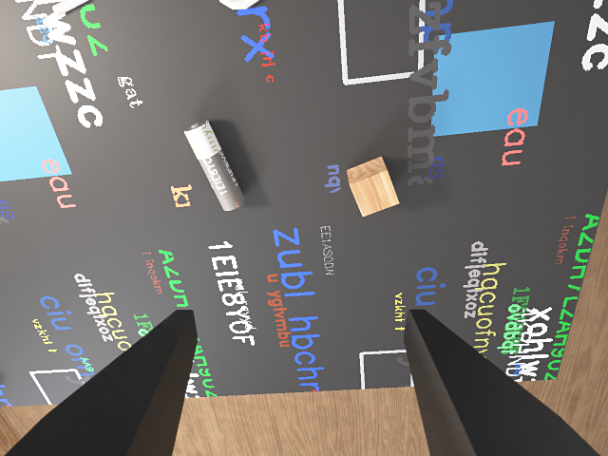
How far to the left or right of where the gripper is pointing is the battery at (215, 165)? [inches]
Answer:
left by 2.4 in
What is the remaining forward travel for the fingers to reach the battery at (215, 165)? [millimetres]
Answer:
around 187 mm
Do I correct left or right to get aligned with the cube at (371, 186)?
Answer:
right
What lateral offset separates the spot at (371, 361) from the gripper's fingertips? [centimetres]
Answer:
right by 7.3 cm
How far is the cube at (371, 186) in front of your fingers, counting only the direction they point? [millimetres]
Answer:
around 174 mm
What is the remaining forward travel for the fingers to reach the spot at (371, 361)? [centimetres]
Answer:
around 20.0 cm
